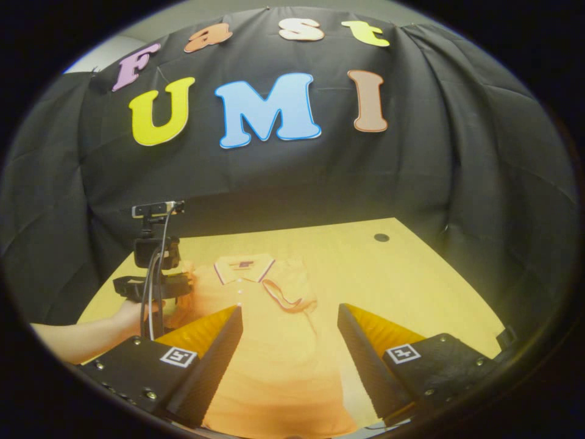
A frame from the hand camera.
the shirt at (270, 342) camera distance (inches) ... 11.3
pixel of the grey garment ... Not in this picture
